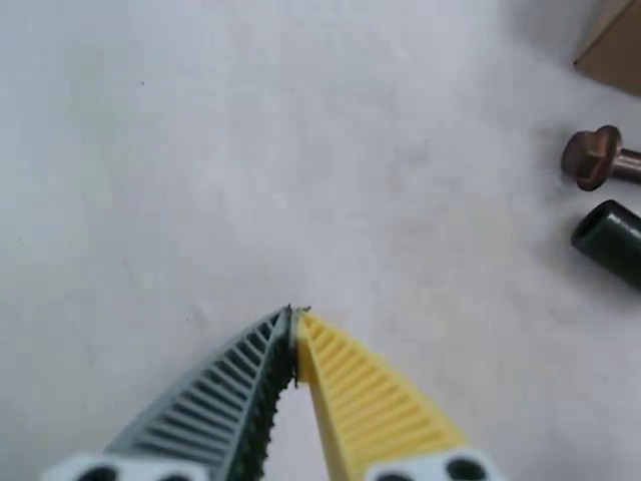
**Question:** I'm checking: the surface at (221, 38) further than 0.09m from the camera?
**Answer:** Yep

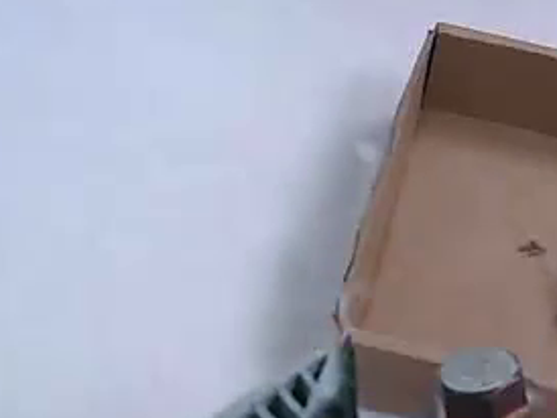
**Question:** I'm checking: the surface at (194, 272) further than 0.6m from the camera?
**Answer:** Nope

